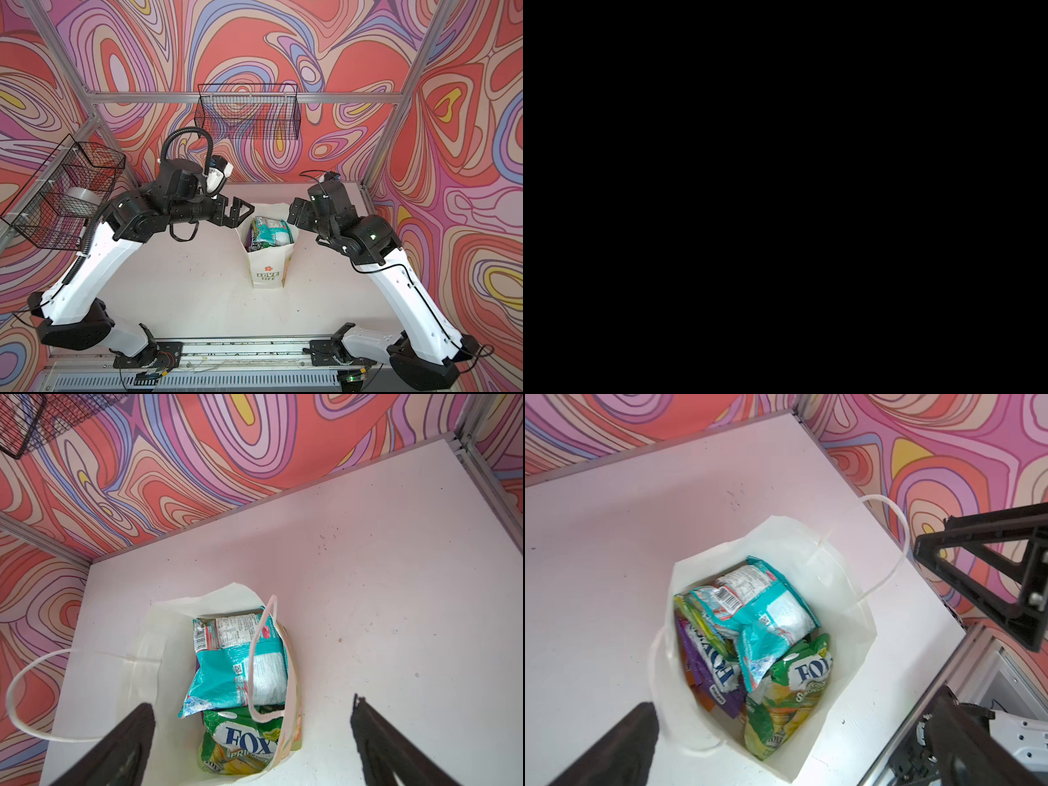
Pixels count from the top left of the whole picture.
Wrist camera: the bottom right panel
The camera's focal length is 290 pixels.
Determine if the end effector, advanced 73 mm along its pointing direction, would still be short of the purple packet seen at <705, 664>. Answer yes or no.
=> yes
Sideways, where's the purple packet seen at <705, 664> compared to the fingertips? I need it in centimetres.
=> left by 9.4 cm
